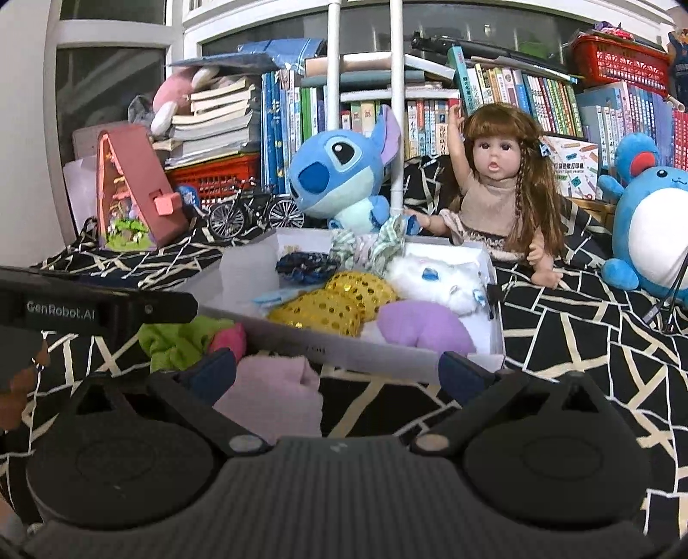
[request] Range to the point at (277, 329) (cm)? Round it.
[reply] 24
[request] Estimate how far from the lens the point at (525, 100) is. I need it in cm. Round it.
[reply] 43
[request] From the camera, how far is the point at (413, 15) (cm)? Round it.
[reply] 58
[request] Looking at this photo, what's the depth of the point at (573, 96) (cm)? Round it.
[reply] 39
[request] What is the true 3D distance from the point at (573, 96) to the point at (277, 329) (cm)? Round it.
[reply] 60
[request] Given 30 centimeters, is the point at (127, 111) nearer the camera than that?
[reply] No
